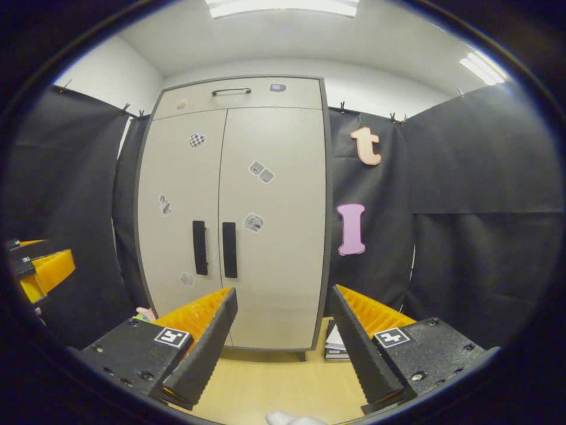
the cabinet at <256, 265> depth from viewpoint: 16.9 in
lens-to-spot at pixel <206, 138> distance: 16.7 in
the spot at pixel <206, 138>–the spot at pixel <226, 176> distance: 5.4 in
